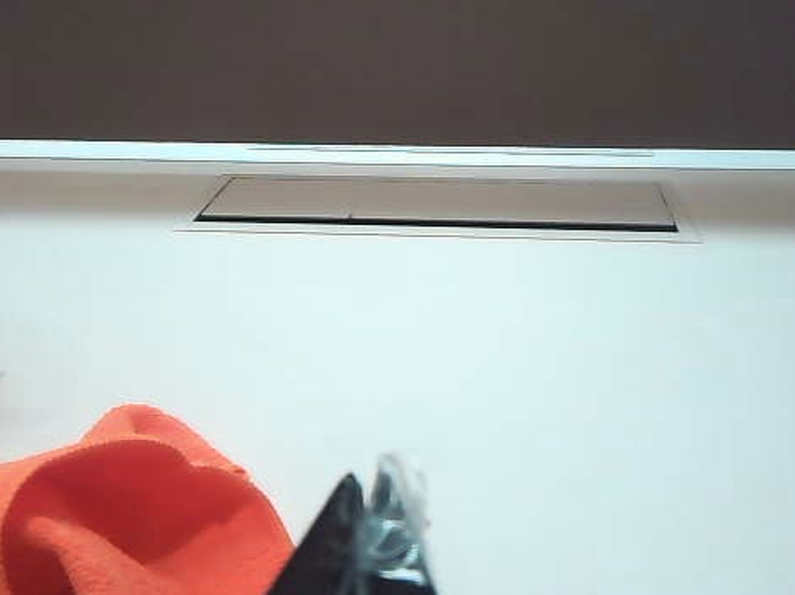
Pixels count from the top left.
Question: In which direction and by how much should the end effector translate sideways to align with the orange cloth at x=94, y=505 (cm)? Format: JSON Positive means right.
Answer: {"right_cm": -11.2}

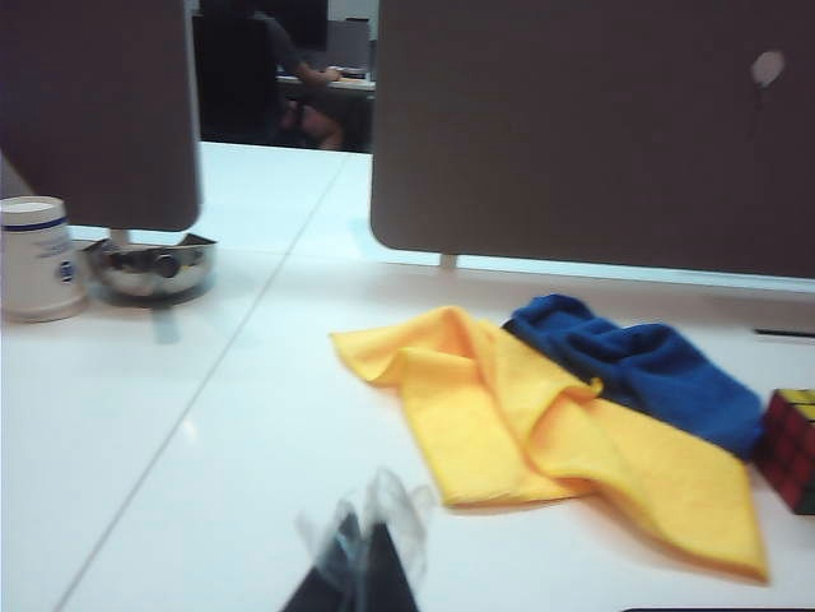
Question: In which direction and by how much should the end effector translate sideways to align with the small blue cloth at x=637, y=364 (cm)? Format: JSON Count right as positive.
Answer: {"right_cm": 18.2}

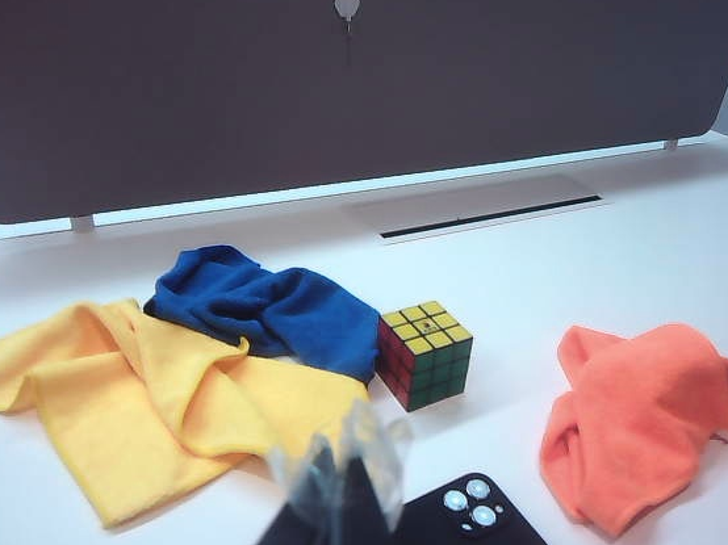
Question: In which direction and by how much should the end effector translate sideways to align with the yellow rag (cm)? Format: JSON Count right as positive.
Answer: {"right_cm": -19.2}

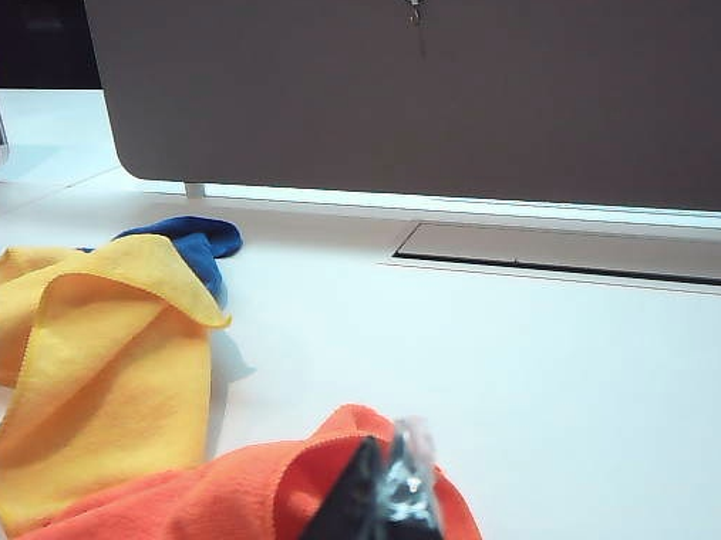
Question: In which direction and by how much should the end effector translate sideways to align with the rag at x=98, y=370 (cm)? Format: JSON Positive means right.
Answer: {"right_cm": -19.1}

